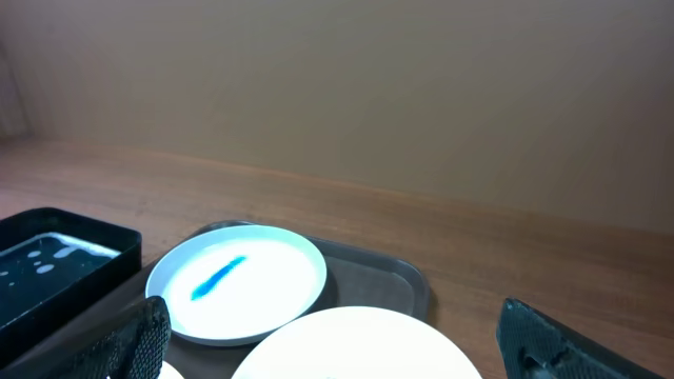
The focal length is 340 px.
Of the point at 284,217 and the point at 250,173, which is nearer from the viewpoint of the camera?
the point at 284,217

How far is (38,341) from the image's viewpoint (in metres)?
0.290

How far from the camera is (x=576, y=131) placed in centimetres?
50.2

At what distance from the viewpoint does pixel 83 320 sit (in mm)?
313

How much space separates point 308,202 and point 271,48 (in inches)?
10.88

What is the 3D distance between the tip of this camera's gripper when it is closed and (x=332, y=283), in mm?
300

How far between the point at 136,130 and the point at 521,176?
78.3 cm

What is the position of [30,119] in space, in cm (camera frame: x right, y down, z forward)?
(-76.0, -17.2, 84.6)

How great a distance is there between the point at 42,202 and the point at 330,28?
0.531 m

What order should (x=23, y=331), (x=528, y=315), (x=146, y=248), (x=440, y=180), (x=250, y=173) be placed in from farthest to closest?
1. (x=250, y=173)
2. (x=440, y=180)
3. (x=146, y=248)
4. (x=23, y=331)
5. (x=528, y=315)

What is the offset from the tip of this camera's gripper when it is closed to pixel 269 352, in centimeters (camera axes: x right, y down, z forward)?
(-5.4, 10.1, 18.7)

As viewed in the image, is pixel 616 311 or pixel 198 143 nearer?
pixel 616 311

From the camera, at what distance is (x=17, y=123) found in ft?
2.710

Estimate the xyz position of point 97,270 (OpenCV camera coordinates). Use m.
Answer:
(-0.233, 0.081, 0.333)

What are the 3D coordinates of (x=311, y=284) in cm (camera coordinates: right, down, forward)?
(-2.5, 10.6, 37.5)

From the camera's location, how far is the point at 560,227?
0.525m

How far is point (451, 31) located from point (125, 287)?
0.533 meters

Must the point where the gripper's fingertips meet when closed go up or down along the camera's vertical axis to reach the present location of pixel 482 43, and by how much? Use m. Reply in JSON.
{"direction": "up", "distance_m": 0.245}

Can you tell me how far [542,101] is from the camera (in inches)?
19.72

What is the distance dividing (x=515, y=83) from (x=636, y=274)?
11.65 inches

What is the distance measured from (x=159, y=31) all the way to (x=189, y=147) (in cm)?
23.1

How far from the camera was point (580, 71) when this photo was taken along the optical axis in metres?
0.472

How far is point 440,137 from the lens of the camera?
56.9cm

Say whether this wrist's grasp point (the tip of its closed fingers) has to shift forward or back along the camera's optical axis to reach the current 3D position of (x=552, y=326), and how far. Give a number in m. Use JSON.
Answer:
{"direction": "back", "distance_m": 0.021}

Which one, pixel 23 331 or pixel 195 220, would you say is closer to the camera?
pixel 23 331

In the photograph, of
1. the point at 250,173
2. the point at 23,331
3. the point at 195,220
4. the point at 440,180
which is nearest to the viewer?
the point at 23,331

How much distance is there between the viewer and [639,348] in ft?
1.052
